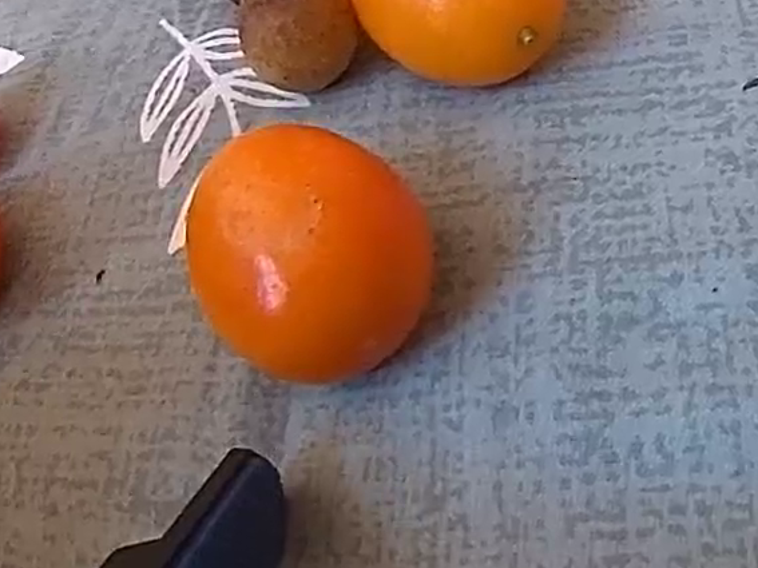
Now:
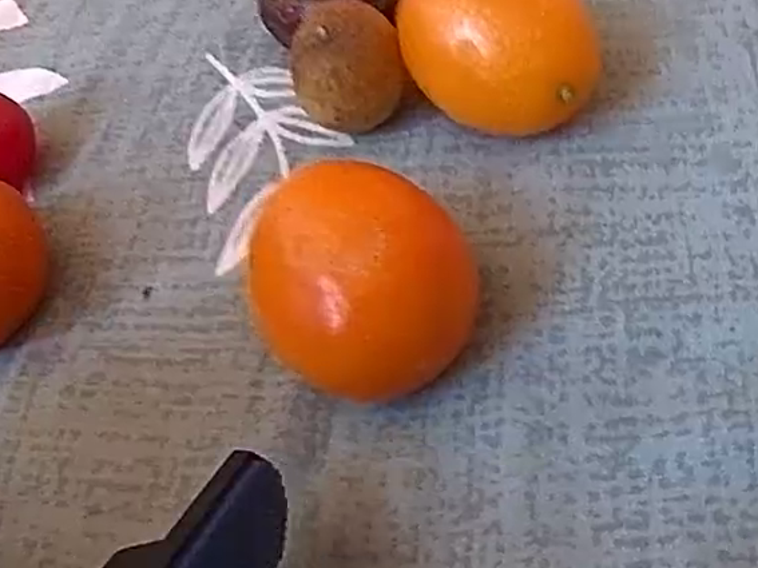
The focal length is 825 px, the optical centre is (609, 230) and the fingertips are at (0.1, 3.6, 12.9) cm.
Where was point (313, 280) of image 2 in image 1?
[251, 258]
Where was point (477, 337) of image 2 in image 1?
[438, 308]
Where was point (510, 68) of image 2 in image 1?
[461, 13]
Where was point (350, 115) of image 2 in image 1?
[299, 73]
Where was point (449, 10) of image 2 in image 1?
out of view
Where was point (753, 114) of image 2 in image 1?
[737, 51]
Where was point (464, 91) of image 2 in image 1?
[416, 40]
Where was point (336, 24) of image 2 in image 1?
out of view
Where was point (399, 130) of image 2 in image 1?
[354, 86]
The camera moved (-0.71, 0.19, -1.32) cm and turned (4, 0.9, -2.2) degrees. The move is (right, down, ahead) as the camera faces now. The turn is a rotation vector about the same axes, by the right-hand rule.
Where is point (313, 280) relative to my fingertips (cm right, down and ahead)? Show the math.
Match in image 1: (251, 258)
Lens distortion: too large to triangulate
Estimated depth ~ 11.8 cm
Right of the camera ~ -4.4 cm
Down from the camera ~ 0.7 cm
Offset = (right, down, depth) - fingertips = (-4.4, 0.7, 11.8) - (0.1, 3.6, 12.9) = (-4.5, -2.9, -1.1) cm
Is that point where the fingertips would close? no
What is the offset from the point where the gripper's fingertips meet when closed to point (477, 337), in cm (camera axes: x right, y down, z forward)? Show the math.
Match in image 1: (438, 308)
Lens distortion: small
Corrected for the turn = (438, 308) rotated by (-4, -0.9, 2.2) degrees = (419, 360)
Shift in x = 419 - 477 = -58 px
Pixels from centre = 419 - 609 = -190 px
Depth = (focal length * move right - pixels from centre * move ahead) / shift = (825 * (-0.71) - (-190) * (-1.32)) / (-58) = (-585.75 - 250.8) / (-58) = -836.55 / (-58) = 14.4 cm
Right of the camera = (x - centre x) * depth / focal length = (477 - 609) * 14.4 / 825 = -2.3 cm
Down from the camera = (y - centre y) * depth / focal length = (337 - 230) * 14.4 / 825 = 1.9 cm
Offset = (right, down, depth) - fingertips = (-2.3, 1.9, 14.4) - (0.1, 3.6, 12.9) = (-2.4, -1.7, 1.5) cm
Is that point where the fingertips would close? no
